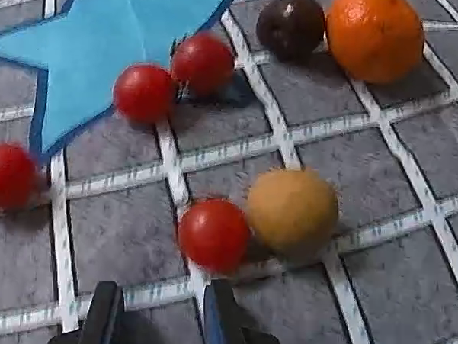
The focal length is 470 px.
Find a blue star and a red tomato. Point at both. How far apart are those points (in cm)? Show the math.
Blue star: at (111, 26), depth ≈ 20.2 cm
Red tomato: at (212, 233), depth ≈ 12.4 cm
Offset in the image plane ≈ 8.9 cm
Depth offset = 20.2 - 12.4 = 7.8 cm
Straight-line distance = √(offset in the image plane² + depth offset²) = √(8.9² + 7.8²) = 11.8 cm
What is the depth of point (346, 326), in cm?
11.9
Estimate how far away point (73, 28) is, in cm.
20.4
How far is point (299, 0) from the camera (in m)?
0.164
